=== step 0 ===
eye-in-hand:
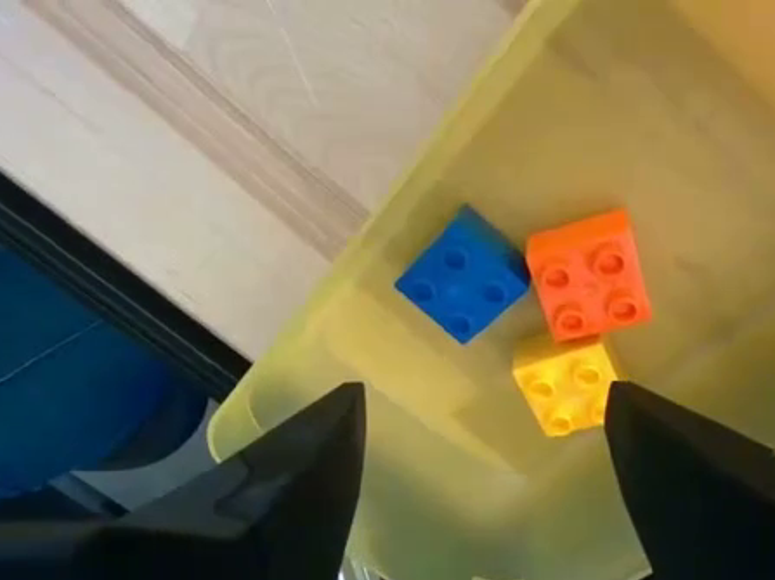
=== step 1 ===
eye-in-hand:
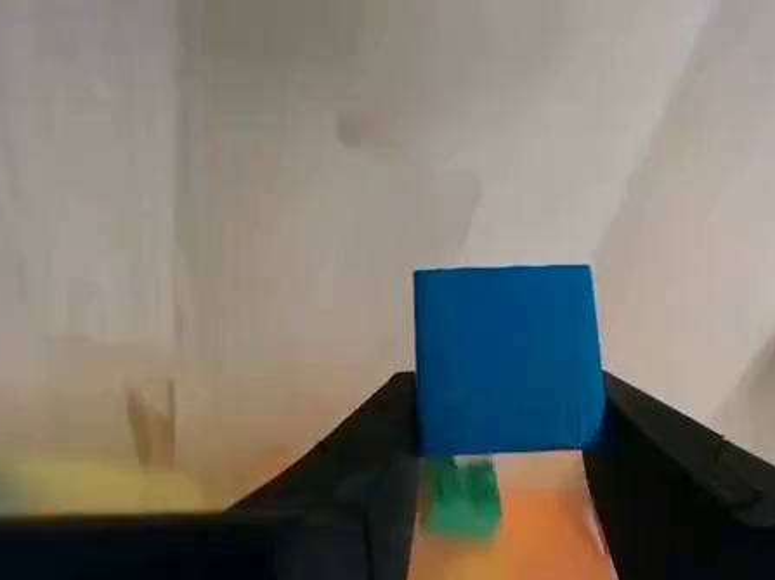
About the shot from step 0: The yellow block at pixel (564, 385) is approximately 3.2 cm in width.
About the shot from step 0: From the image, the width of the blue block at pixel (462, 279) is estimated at 3.1 cm.
